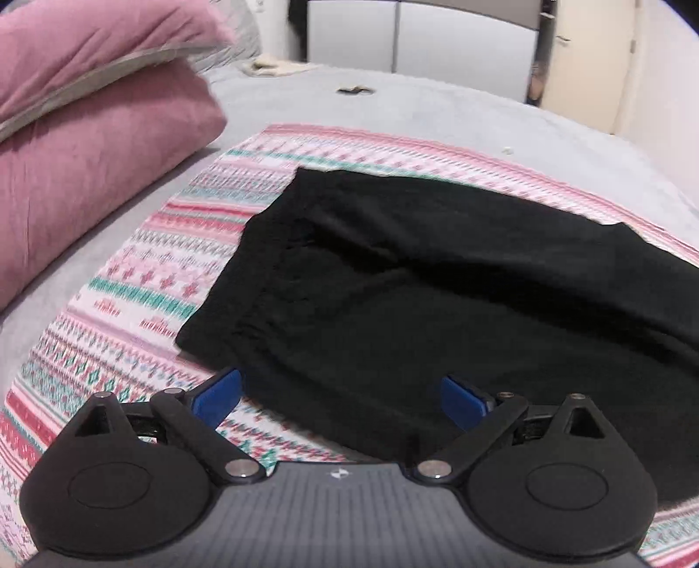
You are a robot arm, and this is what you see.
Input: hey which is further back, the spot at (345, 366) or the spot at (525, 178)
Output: The spot at (525, 178)
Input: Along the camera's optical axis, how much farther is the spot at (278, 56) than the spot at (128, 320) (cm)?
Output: 142.3 centimetres
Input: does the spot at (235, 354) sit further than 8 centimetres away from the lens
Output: Yes
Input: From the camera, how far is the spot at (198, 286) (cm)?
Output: 24.7 centimetres
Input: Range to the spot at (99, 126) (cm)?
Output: 26.6 centimetres
